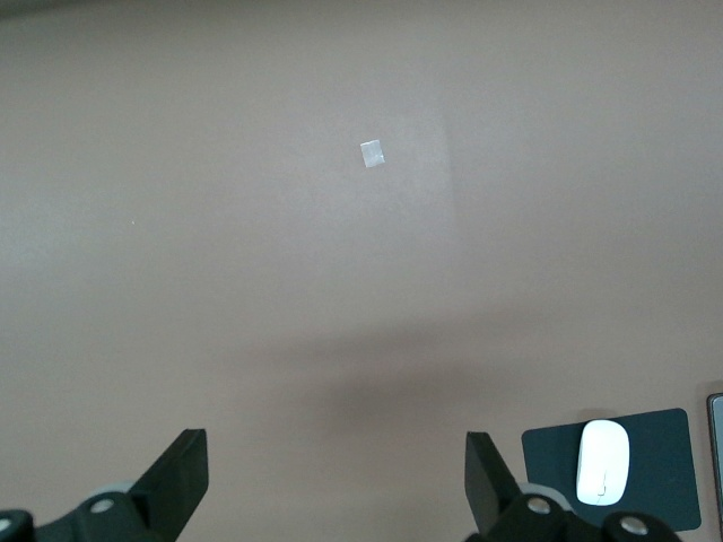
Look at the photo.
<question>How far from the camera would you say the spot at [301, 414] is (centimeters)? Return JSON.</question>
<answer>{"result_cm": 57.7}</answer>
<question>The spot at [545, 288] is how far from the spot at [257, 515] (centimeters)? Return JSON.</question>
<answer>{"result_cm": 48.8}</answer>
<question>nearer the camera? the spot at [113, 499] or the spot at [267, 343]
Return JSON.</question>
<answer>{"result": "spot at [113, 499]"}</answer>
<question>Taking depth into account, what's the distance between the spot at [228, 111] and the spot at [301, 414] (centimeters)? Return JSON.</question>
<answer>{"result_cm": 40.1}</answer>
